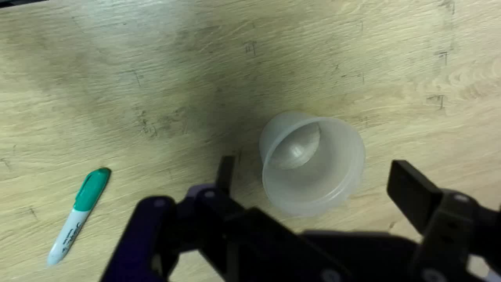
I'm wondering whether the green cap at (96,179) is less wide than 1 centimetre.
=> No
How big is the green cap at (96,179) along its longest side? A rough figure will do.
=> 5 centimetres
